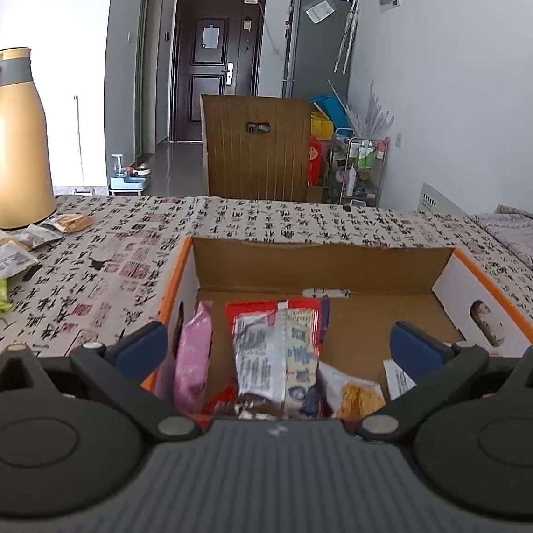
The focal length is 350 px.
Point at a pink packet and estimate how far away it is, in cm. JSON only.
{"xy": [192, 356], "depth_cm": 21.3}
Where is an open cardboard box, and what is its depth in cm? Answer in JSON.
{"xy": [324, 267], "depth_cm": 39.2}
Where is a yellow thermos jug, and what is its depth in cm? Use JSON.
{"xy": [13, 141], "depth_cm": 42.4}
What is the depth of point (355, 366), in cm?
30.8
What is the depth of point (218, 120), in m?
1.072
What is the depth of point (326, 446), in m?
0.054
